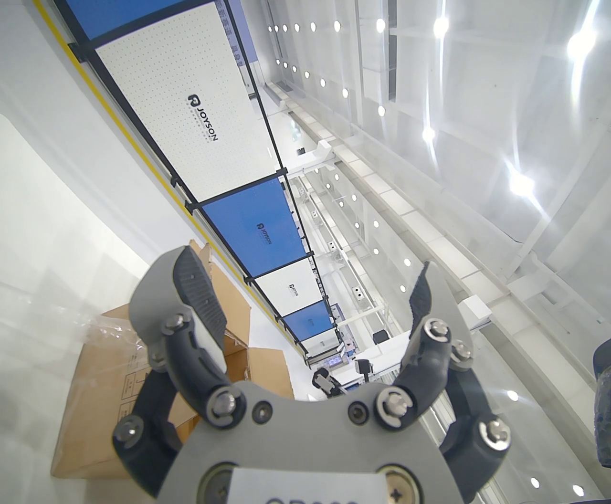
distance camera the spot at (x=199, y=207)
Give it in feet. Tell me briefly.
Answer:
Close to 8.2 feet.
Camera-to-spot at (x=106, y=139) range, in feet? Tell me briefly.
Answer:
The depth is 5.1 feet.
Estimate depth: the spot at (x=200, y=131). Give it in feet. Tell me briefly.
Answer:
Estimated at 6.7 feet.
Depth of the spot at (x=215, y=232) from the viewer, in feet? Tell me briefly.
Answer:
Estimated at 9.1 feet.
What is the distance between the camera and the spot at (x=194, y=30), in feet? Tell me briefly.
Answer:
Somewhere near 5.2 feet.
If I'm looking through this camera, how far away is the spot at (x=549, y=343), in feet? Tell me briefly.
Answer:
Roughly 17.8 feet.
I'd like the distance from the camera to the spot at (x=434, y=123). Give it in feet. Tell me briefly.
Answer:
The depth is 21.7 feet.
